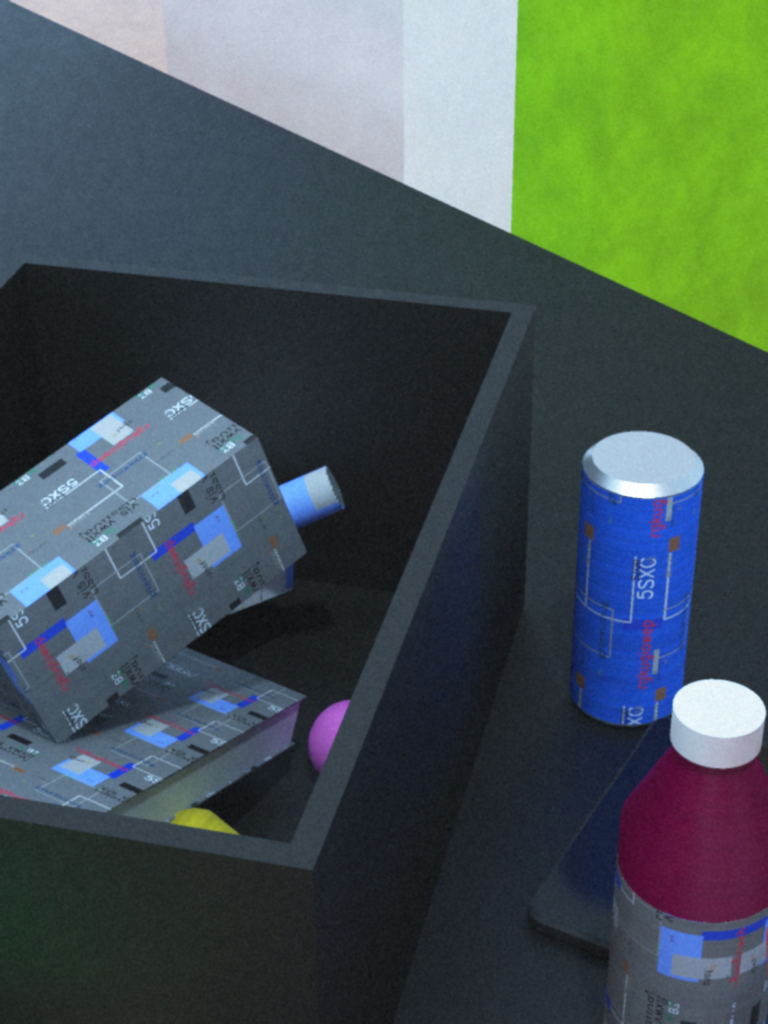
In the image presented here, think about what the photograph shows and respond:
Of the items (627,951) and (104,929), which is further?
(627,951)

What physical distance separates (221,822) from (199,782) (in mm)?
18

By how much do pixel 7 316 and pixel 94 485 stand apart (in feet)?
0.670

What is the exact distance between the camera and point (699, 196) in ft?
6.508

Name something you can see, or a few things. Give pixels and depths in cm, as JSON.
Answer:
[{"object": "can", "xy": [634, 576], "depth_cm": 81.0}]

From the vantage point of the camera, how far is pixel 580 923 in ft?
2.446

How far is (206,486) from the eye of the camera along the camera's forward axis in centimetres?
70.0

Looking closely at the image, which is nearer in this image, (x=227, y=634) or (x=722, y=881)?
(x=722, y=881)

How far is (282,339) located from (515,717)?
21.2cm

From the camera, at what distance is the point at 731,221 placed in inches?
80.28

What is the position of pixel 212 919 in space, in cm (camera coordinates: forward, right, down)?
(56.6, -5.3, 12.5)

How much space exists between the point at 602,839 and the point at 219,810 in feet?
0.551

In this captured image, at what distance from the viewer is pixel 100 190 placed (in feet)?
4.593

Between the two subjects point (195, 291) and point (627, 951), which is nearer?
point (627, 951)

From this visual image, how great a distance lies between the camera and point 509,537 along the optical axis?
0.862m

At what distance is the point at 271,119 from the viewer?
6.093 feet

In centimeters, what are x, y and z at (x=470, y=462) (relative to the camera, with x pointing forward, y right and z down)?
(73.7, 3.5, -2.0)

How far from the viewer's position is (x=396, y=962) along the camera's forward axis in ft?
2.310
